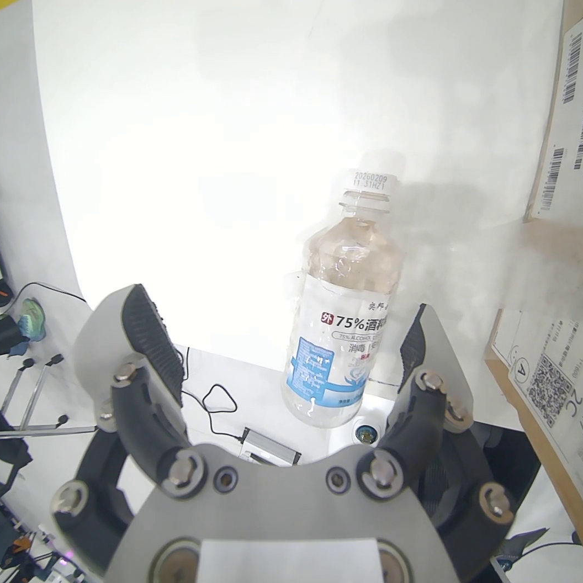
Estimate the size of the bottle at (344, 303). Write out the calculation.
True size ≈ 17.2 cm
Opposite edges: (324, 427), (367, 173)
Apparent size = sqrt((367 - 324)^2 + (427 - 173)^2) = 258 px
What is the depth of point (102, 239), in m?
0.281
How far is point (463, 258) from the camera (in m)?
0.182
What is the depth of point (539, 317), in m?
0.140
